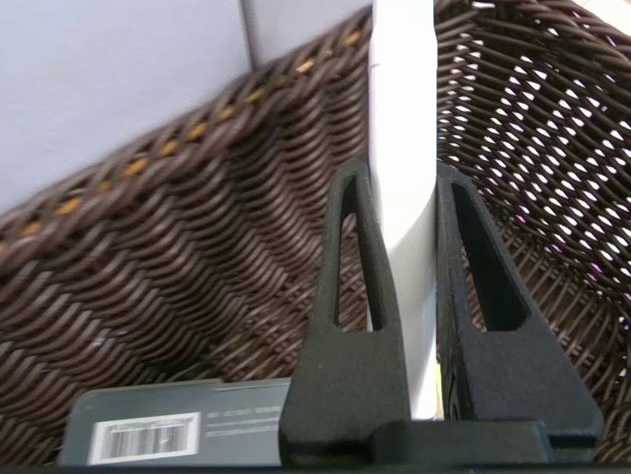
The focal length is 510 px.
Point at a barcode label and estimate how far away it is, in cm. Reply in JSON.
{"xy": [174, 431], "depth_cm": 17.2}
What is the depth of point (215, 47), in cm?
15.3
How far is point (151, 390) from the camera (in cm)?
18.0
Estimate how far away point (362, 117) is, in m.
0.207
